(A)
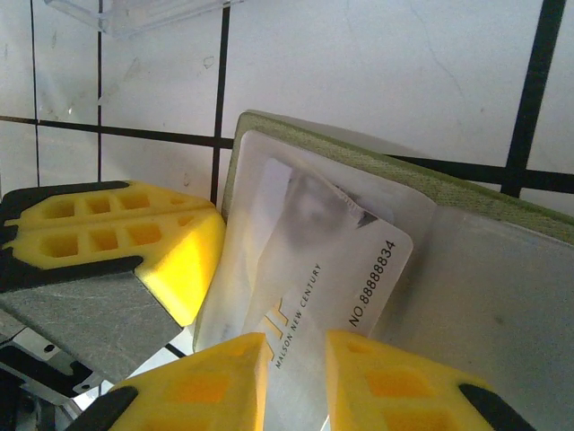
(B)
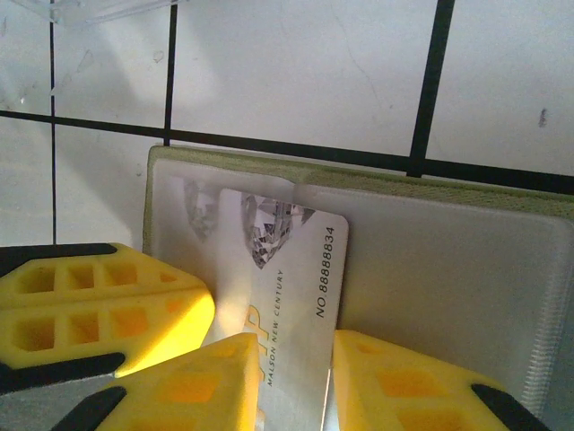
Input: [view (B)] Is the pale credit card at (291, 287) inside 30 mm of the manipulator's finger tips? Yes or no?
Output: yes
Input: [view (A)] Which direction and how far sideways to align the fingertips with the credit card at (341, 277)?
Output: right 13 mm
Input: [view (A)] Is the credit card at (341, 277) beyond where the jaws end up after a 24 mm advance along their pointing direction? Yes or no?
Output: no
